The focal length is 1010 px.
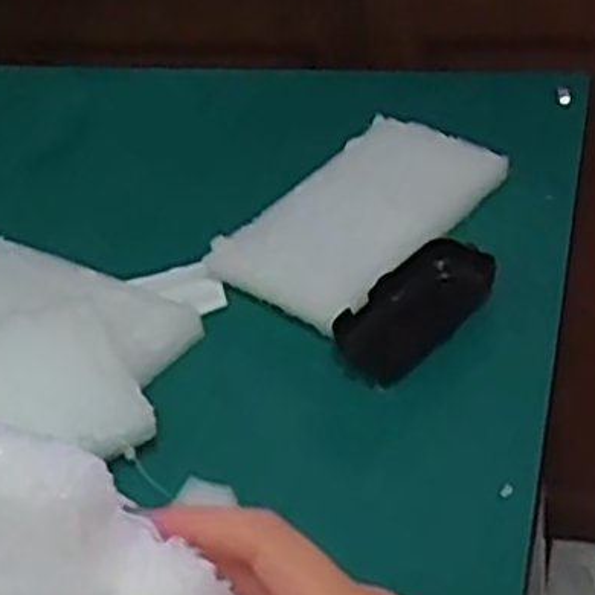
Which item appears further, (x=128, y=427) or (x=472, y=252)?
(x=472, y=252)

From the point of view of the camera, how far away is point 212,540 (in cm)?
32.2

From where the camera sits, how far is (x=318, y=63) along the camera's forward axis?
0.988 metres

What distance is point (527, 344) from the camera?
23.17 inches

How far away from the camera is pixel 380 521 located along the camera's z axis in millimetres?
546

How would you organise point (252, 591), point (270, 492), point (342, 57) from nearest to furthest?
point (252, 591)
point (270, 492)
point (342, 57)

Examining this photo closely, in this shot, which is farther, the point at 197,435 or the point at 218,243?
the point at 218,243

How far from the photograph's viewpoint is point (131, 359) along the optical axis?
0.649m

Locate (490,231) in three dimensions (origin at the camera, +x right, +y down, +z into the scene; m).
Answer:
(0.130, -0.044, 0.674)

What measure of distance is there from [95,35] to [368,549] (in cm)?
70.2

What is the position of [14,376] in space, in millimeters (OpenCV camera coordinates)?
(-155, 42, 585)

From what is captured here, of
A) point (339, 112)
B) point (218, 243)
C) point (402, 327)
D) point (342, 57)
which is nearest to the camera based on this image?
point (402, 327)

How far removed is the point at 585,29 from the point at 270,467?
52.3 cm

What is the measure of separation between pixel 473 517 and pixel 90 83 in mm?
619

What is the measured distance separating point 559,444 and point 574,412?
0.197 feet

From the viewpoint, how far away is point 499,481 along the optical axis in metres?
0.531

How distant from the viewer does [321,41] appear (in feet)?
3.165

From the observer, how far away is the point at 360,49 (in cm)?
95.4

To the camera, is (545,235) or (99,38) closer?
(545,235)

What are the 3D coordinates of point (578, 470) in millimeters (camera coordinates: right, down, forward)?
(360, 222, 1294)

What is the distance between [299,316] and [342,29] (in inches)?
15.35

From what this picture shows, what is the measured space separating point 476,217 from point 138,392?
0.260 meters

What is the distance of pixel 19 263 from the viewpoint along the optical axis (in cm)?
71.8
